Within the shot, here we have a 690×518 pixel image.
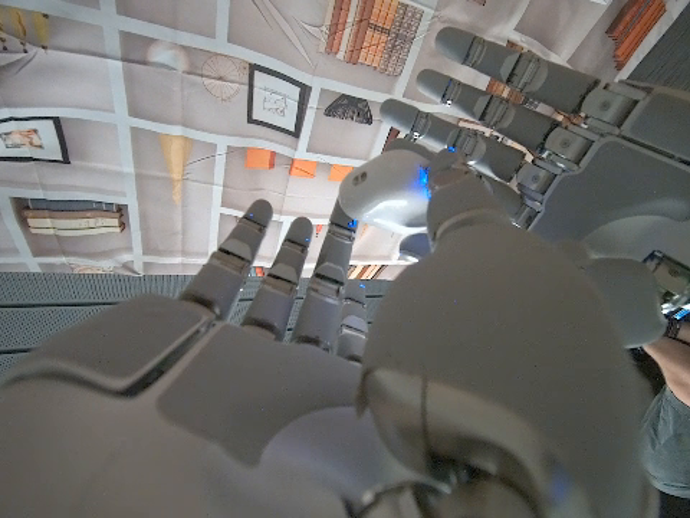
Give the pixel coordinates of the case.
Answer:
(384,194)

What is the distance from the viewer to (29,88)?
1.491 feet

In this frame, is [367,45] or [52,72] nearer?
[52,72]

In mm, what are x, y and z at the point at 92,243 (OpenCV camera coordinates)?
(-533, -28, 666)

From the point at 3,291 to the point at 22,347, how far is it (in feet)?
0.856

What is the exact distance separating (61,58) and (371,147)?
541mm

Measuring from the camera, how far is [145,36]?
1.540 feet

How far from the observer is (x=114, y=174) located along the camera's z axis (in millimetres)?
594

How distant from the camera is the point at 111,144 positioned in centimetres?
55.5

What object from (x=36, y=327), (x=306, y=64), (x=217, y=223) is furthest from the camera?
(x=36, y=327)

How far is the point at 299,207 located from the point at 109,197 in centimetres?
38.3

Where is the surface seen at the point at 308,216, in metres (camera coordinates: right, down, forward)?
(-0.092, -0.097, 0.804)

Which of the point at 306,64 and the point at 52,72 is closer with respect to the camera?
the point at 52,72

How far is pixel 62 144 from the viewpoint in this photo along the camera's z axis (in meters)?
0.534

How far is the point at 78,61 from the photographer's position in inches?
17.90

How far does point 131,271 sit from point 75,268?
0.102m

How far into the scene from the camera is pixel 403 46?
62.2cm

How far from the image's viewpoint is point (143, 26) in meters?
0.461
